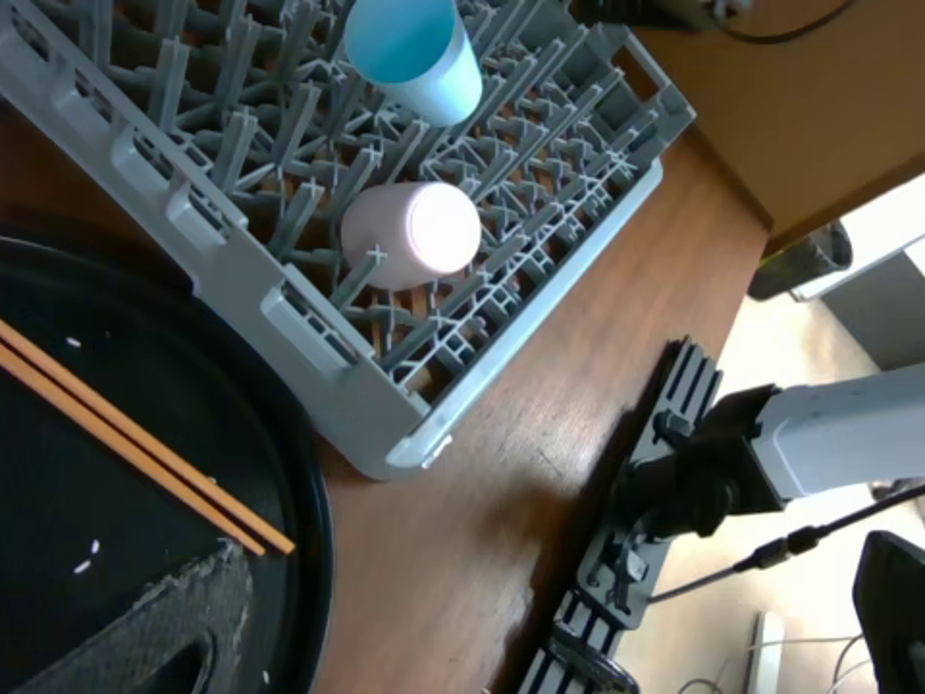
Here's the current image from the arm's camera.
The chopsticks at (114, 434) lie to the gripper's left.
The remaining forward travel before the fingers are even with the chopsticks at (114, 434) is 21 cm.
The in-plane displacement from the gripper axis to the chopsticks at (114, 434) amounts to 24 cm left and 12 cm down.
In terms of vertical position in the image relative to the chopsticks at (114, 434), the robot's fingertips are further down.
